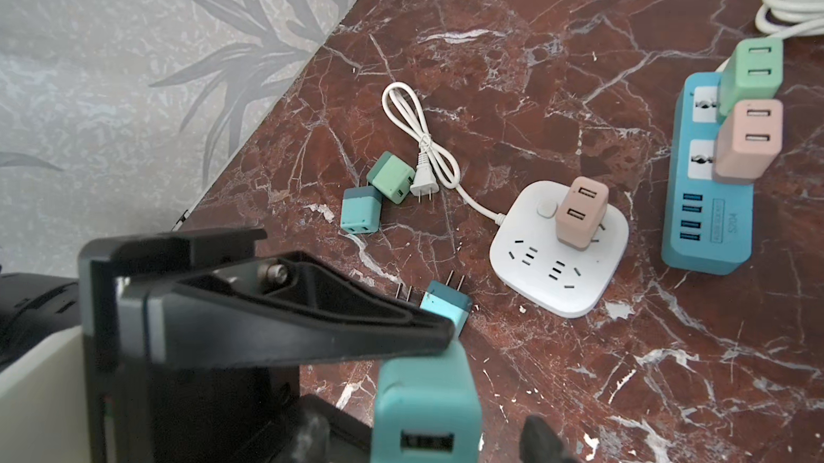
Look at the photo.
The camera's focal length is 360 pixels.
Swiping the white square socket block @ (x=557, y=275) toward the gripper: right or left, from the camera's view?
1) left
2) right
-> 1) left
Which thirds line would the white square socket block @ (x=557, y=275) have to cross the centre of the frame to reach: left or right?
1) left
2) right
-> 1) left
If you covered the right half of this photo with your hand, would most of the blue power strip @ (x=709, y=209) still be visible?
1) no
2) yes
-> 1) no
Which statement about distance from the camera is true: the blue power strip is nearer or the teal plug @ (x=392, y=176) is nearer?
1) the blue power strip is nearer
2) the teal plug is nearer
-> 1) the blue power strip is nearer
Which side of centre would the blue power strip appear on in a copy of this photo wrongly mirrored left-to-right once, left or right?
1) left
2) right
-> 1) left
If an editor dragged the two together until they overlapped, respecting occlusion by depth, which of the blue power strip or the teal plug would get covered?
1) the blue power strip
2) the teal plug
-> 2) the teal plug
